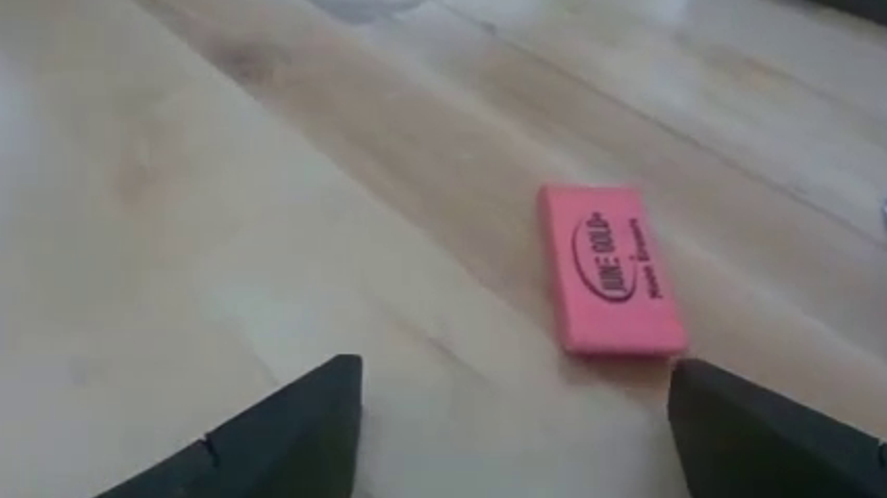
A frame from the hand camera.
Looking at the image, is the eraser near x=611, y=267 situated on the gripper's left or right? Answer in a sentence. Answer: Compared with the jaws, the eraser near x=611, y=267 is off to the right.
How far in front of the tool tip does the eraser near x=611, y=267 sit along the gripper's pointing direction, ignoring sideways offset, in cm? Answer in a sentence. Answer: Along the tool axis, the eraser near x=611, y=267 sits beyond the tool tip by 1.0 centimeters.
